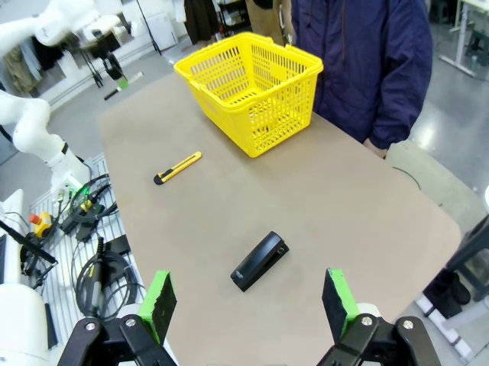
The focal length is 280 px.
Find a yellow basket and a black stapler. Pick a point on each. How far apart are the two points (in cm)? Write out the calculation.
Yellow basket: pixel (252, 84), depth ~ 85.5 cm
Black stapler: pixel (272, 248), depth ~ 47.4 cm
Difference across the image ~ 44.4 cm
Depth difference = 85.5 - 47.4 = 38.1 cm
Straight-line distance = sqrt(difference across the image**2 + depth difference**2) = sqrt(44.4**2 + 38.1**2) = 58.5 cm
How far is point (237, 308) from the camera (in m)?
0.467
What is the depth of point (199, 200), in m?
0.642
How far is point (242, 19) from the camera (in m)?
2.821
